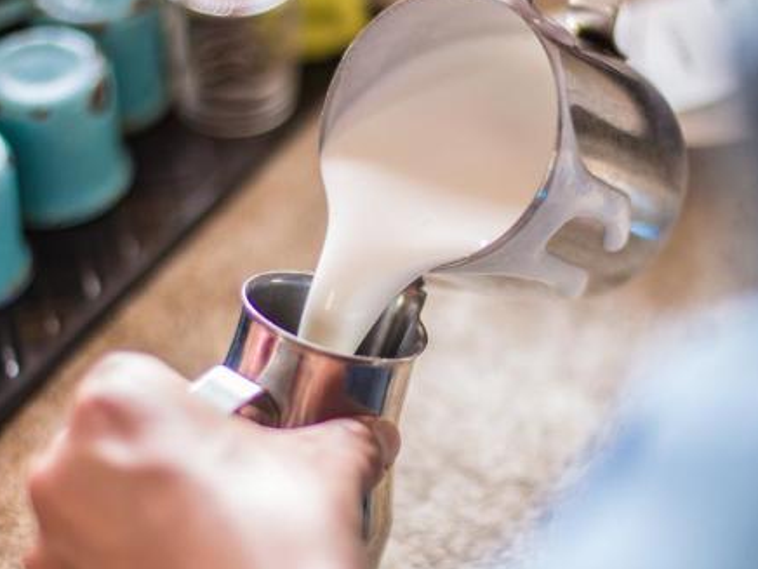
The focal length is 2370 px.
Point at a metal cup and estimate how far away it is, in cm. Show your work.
Position in the image: (317, 376)
Edge pixels: (244, 300), (390, 474)
Apparent span = √((390 - 244)² + (474 - 300)²) = 227 px
Real span ≈ 6.7 cm
Distance = focal length · real span / apparent span = 2370 · 6.7 / 227 = 70.0 cm
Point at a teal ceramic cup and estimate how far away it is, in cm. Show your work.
Position in the image: (53, 120)
Edge pixels: (14, 33), (94, 216)
Apparent span = √((94 - 14)² + (216 - 33)²) = 200 px
Real span ≈ 8.0 cm
Distance = focal length · real span / apparent span = 2370 · 8.0 / 200 = 94.8 cm
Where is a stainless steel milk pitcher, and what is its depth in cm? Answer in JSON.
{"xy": [591, 134], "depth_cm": 78.0}
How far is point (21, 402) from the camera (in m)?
0.902
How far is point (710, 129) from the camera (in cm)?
102.0
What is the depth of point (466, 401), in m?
0.932
